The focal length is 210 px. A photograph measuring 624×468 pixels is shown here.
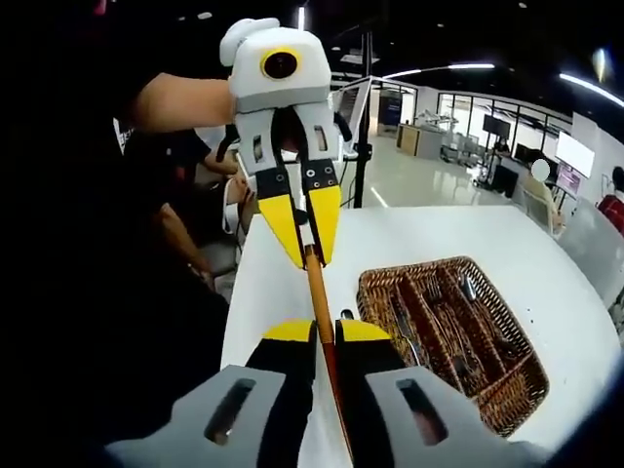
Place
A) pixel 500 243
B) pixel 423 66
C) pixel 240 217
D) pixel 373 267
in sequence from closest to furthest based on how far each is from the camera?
pixel 373 267 < pixel 500 243 < pixel 240 217 < pixel 423 66

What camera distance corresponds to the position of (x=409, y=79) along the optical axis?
4.89m

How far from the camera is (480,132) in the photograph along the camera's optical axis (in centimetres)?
392.9

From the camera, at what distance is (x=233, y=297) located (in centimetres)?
33.0

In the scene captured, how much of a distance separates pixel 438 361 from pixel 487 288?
0.19m

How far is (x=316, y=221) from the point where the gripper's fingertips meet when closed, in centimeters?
6.2

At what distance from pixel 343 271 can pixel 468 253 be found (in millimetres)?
336

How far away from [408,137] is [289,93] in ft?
17.72

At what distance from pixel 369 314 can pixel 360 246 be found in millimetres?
202

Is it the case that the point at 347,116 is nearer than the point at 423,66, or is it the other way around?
the point at 347,116

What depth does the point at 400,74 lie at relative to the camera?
469.0cm

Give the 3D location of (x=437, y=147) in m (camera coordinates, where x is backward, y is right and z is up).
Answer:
(-4.291, 2.836, 2.021)

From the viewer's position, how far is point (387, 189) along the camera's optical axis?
286.5 cm

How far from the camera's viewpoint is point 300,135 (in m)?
0.16

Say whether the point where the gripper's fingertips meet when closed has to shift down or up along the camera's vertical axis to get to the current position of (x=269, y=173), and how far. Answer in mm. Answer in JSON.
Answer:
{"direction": "up", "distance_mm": 95}

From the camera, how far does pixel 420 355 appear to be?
236mm

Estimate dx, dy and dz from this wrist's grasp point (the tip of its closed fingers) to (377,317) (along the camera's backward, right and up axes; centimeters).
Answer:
(-17.3, 7.6, -8.7)

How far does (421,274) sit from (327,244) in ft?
0.97

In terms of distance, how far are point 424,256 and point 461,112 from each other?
653.9 cm

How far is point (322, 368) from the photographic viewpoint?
0.24m

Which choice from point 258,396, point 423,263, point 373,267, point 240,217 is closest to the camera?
point 258,396

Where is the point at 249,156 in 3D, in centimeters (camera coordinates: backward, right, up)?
(-14.1, -5.6, 5.4)

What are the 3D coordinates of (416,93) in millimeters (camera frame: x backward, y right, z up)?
(-5189, 3069, 4464)

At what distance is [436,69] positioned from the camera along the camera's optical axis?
140.90 inches

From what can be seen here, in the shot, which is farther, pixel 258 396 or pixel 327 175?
pixel 327 175

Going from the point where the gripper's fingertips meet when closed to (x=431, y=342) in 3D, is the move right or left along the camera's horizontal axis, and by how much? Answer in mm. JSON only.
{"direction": "right", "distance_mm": 142}

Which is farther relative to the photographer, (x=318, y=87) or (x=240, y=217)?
(x=240, y=217)
